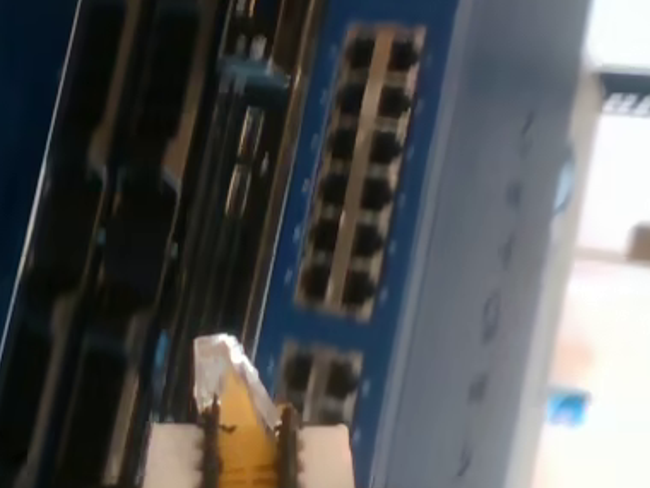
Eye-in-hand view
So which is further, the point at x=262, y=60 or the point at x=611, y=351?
The point at x=611, y=351
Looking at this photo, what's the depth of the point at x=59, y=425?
12.8 inches
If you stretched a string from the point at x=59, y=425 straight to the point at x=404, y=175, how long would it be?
5.2 inches
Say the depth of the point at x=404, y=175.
12.0 inches
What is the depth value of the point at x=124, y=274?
12.5 inches
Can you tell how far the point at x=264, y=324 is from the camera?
12.4 inches
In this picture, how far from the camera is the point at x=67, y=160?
12.8 inches
